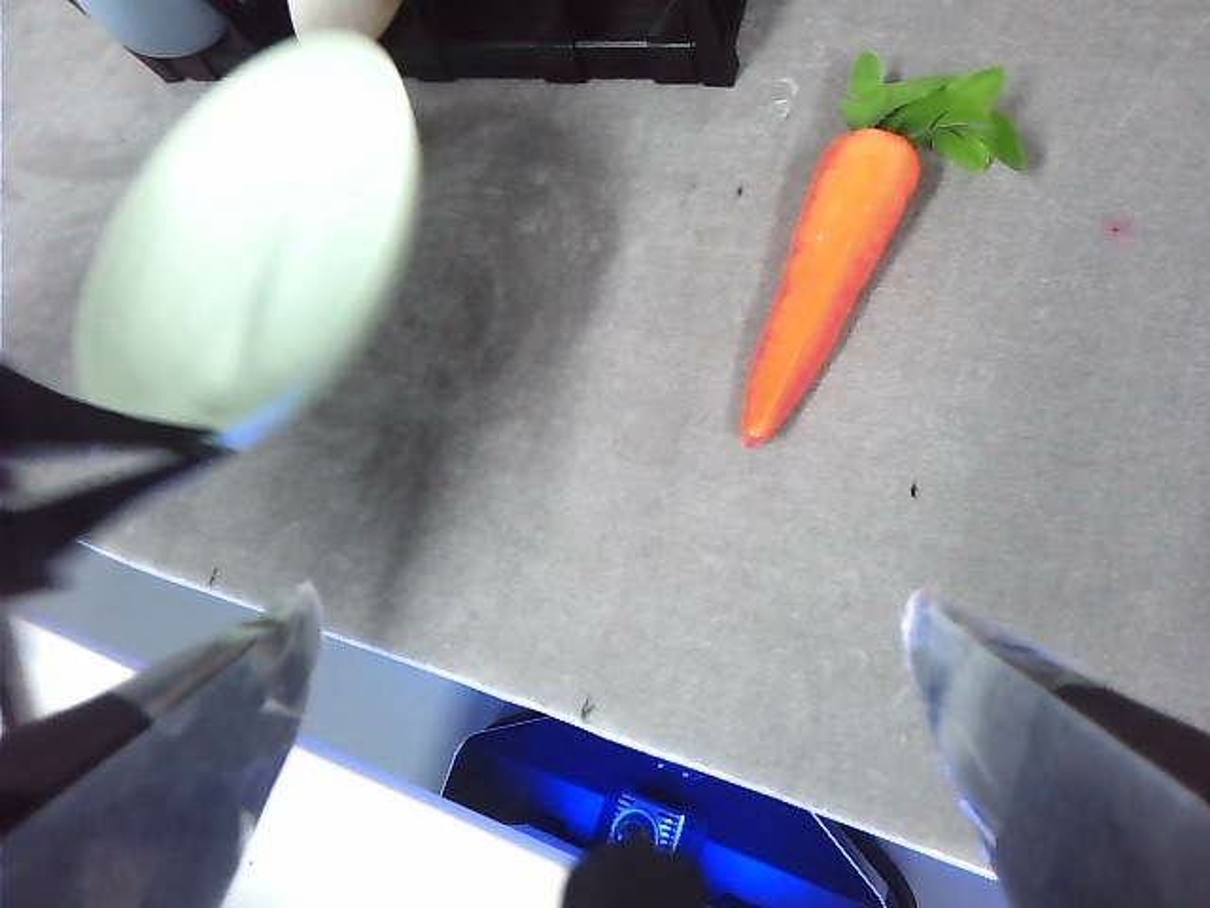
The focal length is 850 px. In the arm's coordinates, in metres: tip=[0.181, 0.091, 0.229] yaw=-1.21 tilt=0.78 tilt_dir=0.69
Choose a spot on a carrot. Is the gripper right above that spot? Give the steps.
Carrot: at (827, 275)
Going straight down, the gripper lands at: (791, 713)
Offset right in the image ≈ 0.029 m
Offset up in the image ≈ 0.168 m
Image right, in the arm's axes = (cos(yaw), sin(yaw)) = (cos(-1.21), sin(-1.21)) = (0.353, -0.936)
Image up, in the arm's axes = (-sin(yaw), cos(yaw)) = (0.936, 0.353)
Move = offset right × image right + offset up × image up = 0.029 × (0.353, -0.936) + 0.168 × (0.936, 0.353) = (0.167, 0.032) m
New position = tip + move = (0.181, 0.091) + (0.167, 0.032) = (0.348, 0.123) m
Distance to move = √(0.167² + 0.032²) = 0.170 m
Lined up (within 0.02 m)? 0.170 ≥ 0.02, so no
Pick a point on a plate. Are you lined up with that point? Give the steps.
Plate: at (256, 229)
Going straight down, the gripper lands at: (791, 713)
Offset right in the image ≈ -0.225 m
Offset up in the image ≈ 0.213 m
Image right, in the arm's axes = (cos(yaw), sin(yaw)) = (cos(-1.21), sin(-1.21)) = (0.353, -0.936)
Image up, in the arm's axes = (-sin(yaw), cos(yaw)) = (0.936, 0.353)
Move = offset right × image right + offset up × image up = -0.225 × (0.353, -0.936) + 0.213 × (0.936, 0.353) = (0.120, 0.286) m
New position = tip + move = (0.181, 0.091) + (0.120, 0.286) = (0.301, 0.377) m
Distance to move = √(0.120² + 0.286²) = 0.310 m
Lined up (within 0.02 m)? 0.310 ≥ 0.02, so no
